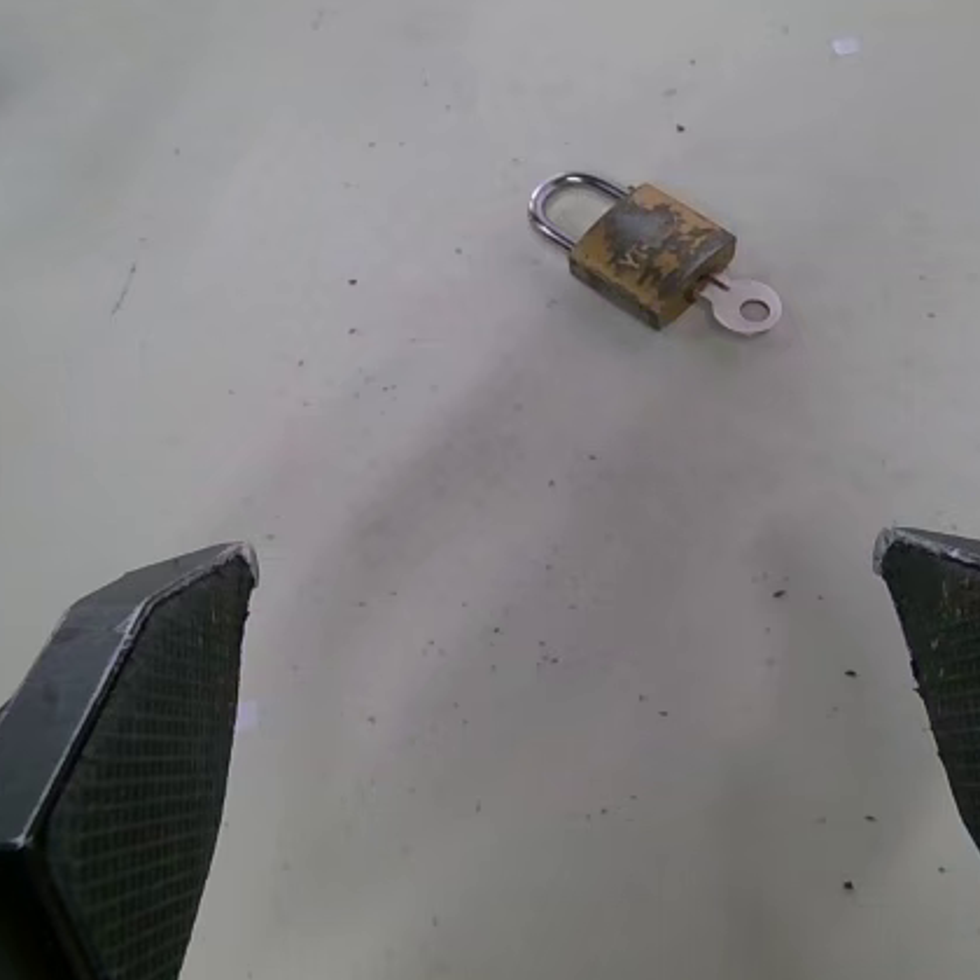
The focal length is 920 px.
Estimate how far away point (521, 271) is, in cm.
17.0
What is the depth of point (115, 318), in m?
0.182
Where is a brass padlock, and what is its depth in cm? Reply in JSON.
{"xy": [654, 253], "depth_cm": 15.8}
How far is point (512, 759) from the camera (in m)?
0.132
